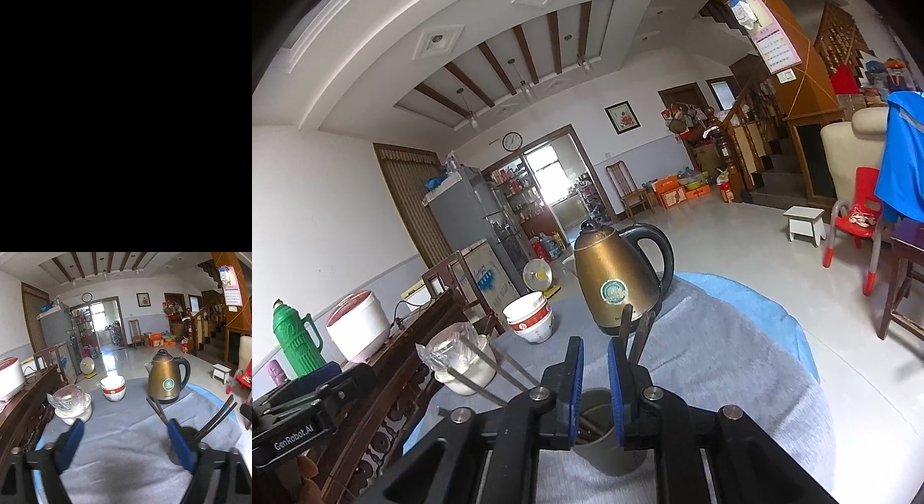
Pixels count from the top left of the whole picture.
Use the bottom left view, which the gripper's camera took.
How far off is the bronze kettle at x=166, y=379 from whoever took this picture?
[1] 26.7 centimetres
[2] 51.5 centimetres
[2]
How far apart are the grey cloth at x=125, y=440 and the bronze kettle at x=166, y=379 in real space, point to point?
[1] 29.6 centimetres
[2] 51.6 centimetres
[1]
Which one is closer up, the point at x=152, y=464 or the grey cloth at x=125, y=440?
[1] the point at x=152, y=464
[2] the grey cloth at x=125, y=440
[1]
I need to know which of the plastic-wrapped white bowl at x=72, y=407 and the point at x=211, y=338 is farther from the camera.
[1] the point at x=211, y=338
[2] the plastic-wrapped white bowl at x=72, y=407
[1]
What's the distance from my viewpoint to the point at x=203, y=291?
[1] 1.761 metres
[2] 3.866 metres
[2]
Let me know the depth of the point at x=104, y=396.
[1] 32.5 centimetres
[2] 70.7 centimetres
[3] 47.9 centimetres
[2]
